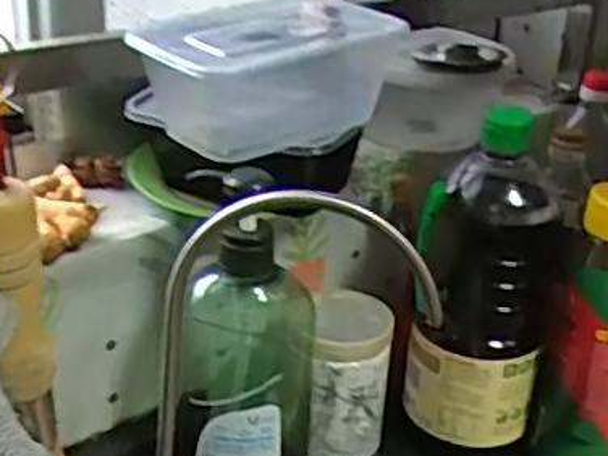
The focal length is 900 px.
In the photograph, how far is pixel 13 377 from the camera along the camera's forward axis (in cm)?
36.6

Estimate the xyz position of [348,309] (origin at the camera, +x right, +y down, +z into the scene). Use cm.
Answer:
(3.6, 6.6, 73.4)

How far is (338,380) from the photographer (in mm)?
709

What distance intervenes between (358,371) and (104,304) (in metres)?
0.205

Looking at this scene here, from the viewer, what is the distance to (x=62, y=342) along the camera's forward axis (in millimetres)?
631

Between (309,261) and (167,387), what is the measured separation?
235 mm

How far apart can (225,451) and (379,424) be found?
6.87 inches

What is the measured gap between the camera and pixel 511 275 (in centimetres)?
66.8

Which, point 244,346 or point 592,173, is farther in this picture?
point 592,173

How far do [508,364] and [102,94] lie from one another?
14.86 inches

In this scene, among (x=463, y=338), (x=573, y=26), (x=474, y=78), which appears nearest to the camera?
(x=463, y=338)

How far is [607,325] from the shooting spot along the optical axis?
0.665m

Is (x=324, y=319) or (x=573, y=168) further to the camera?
(x=573, y=168)

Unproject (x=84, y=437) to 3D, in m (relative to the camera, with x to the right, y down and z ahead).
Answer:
(-0.164, 0.156, 0.669)

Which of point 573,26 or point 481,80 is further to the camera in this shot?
point 573,26

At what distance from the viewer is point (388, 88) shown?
78.0 cm

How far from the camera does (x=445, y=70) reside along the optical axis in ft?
2.527

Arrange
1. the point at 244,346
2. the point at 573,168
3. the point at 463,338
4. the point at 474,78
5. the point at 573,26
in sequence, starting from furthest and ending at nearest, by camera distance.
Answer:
the point at 573,26
the point at 573,168
the point at 474,78
the point at 463,338
the point at 244,346

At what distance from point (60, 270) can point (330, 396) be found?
0.243m

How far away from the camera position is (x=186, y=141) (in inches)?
23.42

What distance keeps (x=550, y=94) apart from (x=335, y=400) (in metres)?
0.456

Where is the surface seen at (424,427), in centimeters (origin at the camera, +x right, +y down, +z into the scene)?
(9.9, 16.5, 74.8)

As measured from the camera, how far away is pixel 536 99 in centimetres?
99.2
